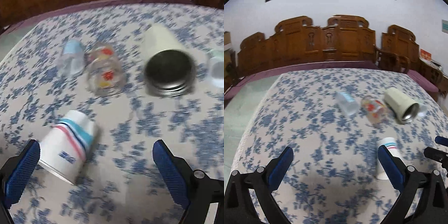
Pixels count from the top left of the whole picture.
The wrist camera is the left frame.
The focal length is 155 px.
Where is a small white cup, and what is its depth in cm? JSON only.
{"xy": [220, 71], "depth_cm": 20.1}
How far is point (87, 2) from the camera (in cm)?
117.0
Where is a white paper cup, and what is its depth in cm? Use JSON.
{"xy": [69, 145], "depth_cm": 17.9}
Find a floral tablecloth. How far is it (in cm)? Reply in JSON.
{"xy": [210, 132], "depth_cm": 18.4}
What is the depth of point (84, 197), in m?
0.179
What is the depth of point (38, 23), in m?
0.733
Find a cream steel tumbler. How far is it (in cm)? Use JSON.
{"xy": [167, 62], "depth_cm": 23.9}
